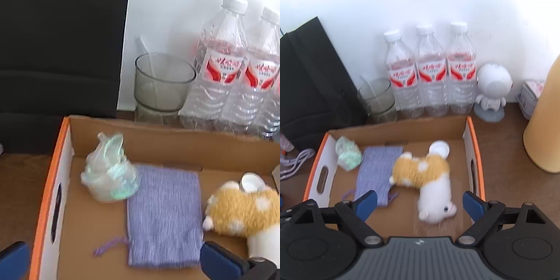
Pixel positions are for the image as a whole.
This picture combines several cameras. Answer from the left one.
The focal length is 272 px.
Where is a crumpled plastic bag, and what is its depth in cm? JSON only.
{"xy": [110, 169], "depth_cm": 29.7}
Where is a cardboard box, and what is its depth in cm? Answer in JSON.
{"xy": [189, 144], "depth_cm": 34.1}
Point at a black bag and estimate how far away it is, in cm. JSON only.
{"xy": [18, 36], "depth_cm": 24.3}
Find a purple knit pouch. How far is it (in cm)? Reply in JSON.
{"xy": [166, 216], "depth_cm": 30.8}
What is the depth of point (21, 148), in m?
0.365
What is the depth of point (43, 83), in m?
0.290
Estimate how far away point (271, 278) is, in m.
0.079
